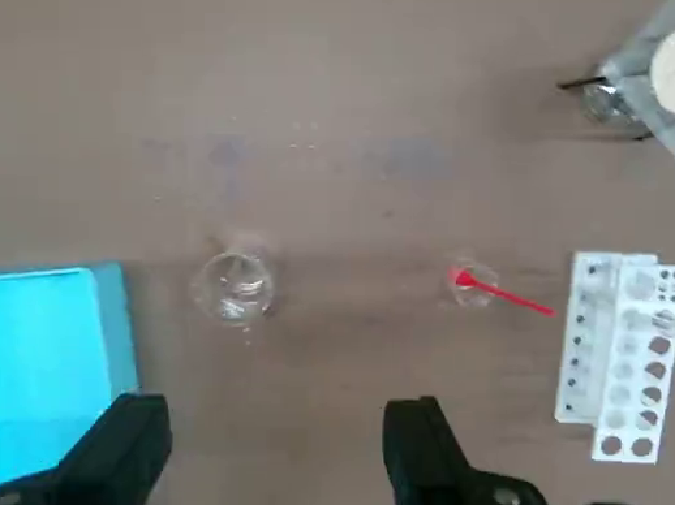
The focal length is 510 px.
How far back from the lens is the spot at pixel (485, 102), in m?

About 0.592 m

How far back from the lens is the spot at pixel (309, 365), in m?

About 0.631 m

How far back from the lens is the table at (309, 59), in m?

About 0.572 m

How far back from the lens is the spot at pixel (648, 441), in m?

About 0.585 m

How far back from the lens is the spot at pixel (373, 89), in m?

About 0.582 m

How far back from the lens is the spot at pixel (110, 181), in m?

About 0.581 m

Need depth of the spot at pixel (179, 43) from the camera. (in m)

About 0.561 m

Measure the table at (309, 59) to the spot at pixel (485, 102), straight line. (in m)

About 0.210 m

